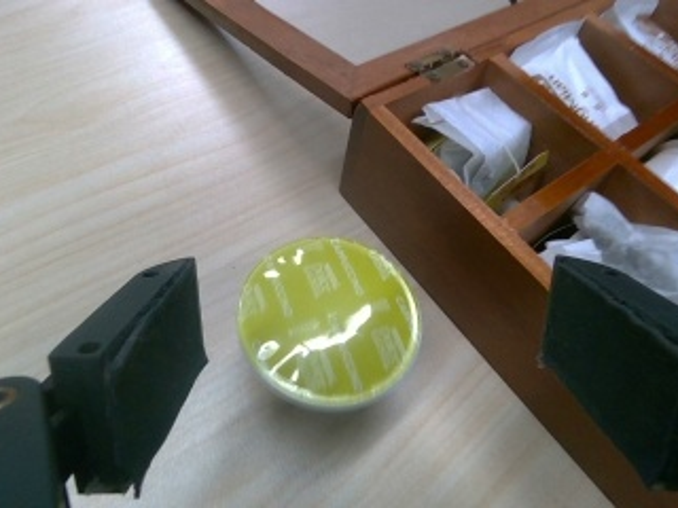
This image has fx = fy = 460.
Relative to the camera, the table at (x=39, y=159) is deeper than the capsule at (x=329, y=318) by 5.8cm.
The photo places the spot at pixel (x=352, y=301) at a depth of 13.4cm.
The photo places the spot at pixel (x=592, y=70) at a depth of 20.4cm.
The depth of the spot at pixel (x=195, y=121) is 21.2cm.
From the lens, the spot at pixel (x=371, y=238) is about 19.2cm away.
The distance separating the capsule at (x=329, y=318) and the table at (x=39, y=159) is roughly 14.8cm.
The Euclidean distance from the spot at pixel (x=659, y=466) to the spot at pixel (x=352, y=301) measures 8.2cm.
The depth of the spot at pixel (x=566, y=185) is 14.9cm.
